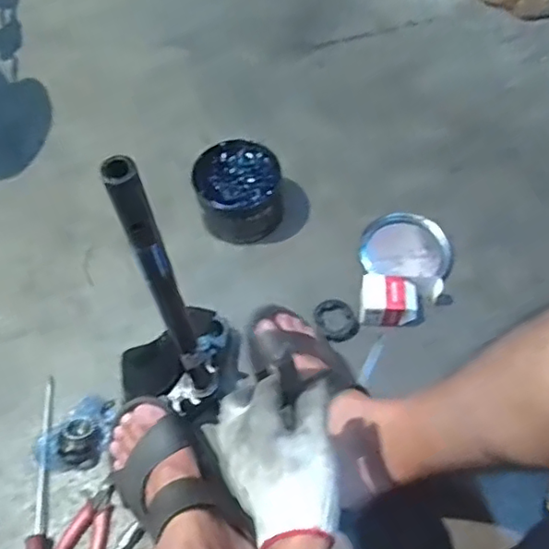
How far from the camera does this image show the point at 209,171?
865 mm

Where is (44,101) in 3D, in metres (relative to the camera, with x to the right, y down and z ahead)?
(-0.419, -0.315, 1.080)

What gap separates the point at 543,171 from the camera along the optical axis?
3.040 feet

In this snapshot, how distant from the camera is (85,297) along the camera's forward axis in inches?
34.09

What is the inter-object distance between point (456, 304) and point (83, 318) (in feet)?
1.757

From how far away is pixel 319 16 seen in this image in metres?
1.207

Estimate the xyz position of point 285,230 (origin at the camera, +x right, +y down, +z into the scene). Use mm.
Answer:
(17, -67, 896)

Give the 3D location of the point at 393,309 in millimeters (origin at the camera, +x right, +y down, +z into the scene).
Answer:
(155, 46, 765)

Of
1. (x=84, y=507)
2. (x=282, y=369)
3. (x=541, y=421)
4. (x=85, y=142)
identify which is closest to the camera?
(x=541, y=421)

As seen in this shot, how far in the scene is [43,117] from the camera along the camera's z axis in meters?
1.061

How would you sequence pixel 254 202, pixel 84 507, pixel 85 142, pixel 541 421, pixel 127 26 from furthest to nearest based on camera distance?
pixel 127 26 → pixel 85 142 → pixel 254 202 → pixel 84 507 → pixel 541 421

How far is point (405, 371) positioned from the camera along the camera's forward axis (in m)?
0.759

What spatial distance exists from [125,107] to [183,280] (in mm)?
412

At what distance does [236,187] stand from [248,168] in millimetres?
36

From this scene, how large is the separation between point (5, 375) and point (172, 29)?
79.3 centimetres

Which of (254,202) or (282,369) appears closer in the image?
(282,369)

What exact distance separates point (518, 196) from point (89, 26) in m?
0.914

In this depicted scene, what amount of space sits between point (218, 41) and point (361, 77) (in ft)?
1.033

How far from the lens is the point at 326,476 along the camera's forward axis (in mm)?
417

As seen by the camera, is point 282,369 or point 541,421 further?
point 282,369

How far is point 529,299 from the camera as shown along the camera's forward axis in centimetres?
86.4

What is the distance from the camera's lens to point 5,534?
0.690 meters

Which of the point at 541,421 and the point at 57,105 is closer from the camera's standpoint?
the point at 541,421
